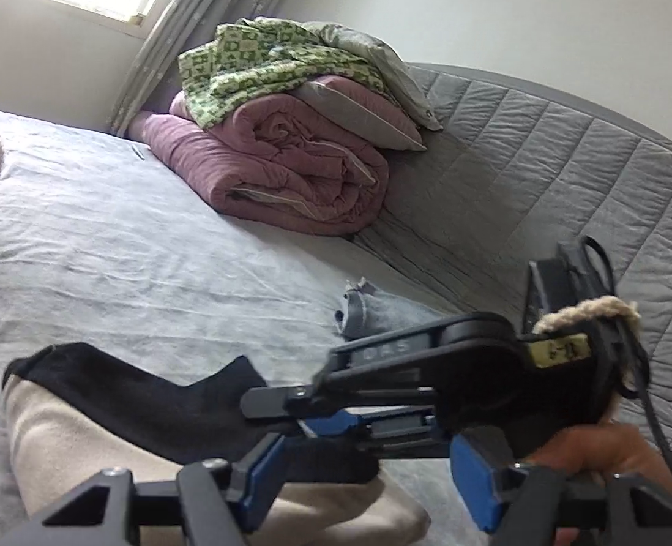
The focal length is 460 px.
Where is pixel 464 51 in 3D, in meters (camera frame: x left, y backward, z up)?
(-0.422, -1.401, 0.777)

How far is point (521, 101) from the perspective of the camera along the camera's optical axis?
1.170 meters

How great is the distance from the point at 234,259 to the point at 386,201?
0.703m

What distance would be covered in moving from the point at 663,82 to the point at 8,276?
1389mm

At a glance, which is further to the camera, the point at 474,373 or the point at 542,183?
the point at 542,183

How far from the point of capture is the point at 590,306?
0.177m

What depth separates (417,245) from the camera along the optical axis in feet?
3.923

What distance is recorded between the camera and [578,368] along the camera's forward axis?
0.612 ft

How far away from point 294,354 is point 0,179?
22.41 inches

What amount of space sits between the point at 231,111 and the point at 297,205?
0.285 meters

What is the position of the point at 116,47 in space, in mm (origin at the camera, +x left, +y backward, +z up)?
(1172, -2030, 1235)

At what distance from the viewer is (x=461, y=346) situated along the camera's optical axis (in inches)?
7.32

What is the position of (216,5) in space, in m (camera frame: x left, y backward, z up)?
(0.660, -2.121, 1.464)

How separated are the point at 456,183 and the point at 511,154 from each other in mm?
174

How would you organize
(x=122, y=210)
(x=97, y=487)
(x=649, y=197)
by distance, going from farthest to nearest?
(x=649, y=197), (x=122, y=210), (x=97, y=487)

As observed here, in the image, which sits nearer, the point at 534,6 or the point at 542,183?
the point at 542,183

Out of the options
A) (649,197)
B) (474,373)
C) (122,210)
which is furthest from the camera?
(649,197)

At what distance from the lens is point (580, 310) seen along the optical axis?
0.182 m

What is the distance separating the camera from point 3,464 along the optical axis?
7.41 inches

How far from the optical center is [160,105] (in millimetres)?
2213

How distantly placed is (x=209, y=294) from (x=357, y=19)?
5.807 feet

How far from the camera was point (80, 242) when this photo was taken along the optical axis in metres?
0.519
